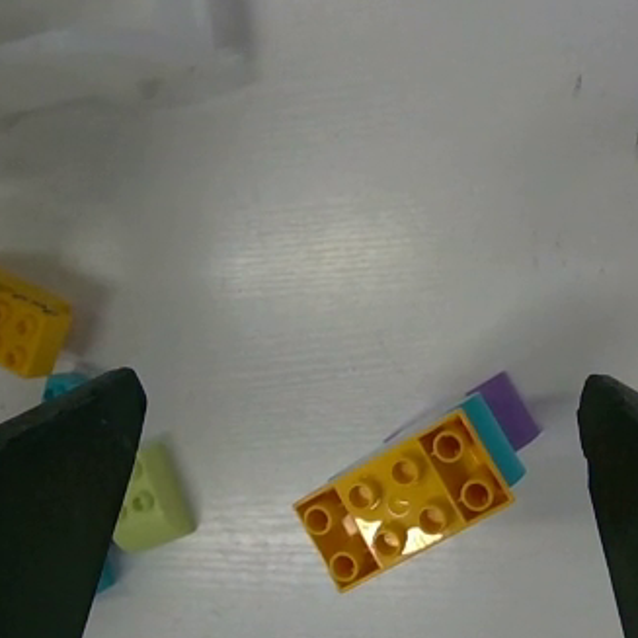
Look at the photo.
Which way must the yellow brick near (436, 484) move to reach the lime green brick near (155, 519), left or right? Left.
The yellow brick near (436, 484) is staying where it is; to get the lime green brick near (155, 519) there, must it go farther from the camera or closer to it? Closer.
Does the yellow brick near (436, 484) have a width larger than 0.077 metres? No.
